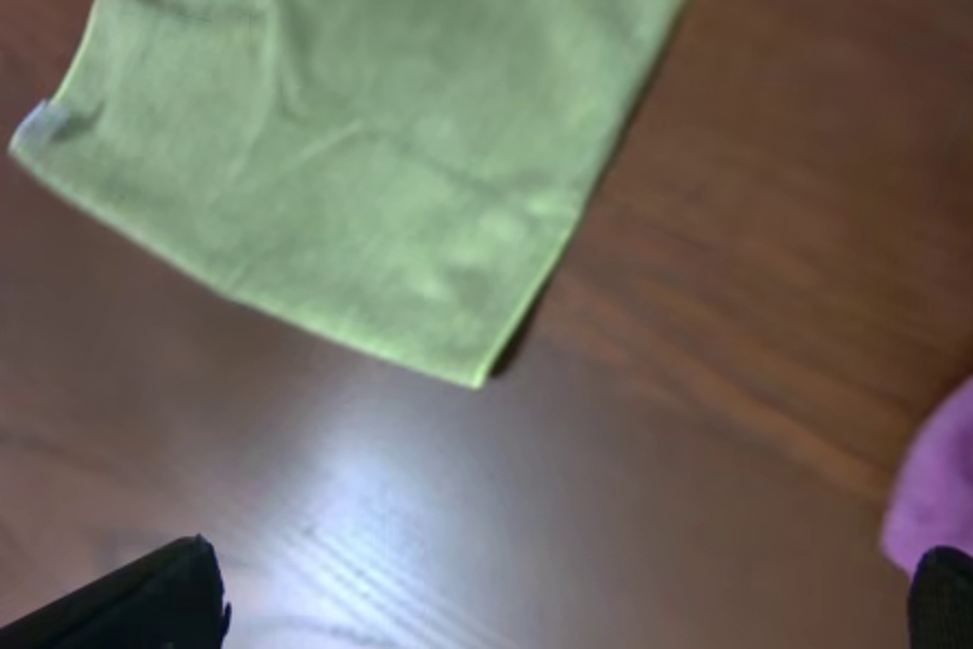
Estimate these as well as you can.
### For the gripper to line up with the duller green cloth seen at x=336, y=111, what vertical move in the gripper's own frame is needed? A rough figure will do.
Up by 24mm

### fingers -> the small white tag: lateral, vertical, depth? A rough figure will do.
Left by 289mm, then up by 17mm, then forward by 335mm

### Is the duller green cloth sitting left or right of the fingertips?
Left

### 500mm forward along the gripper axis — would that still leave it short of the duller green cloth? Write 1 for yes and 0 for no.
0

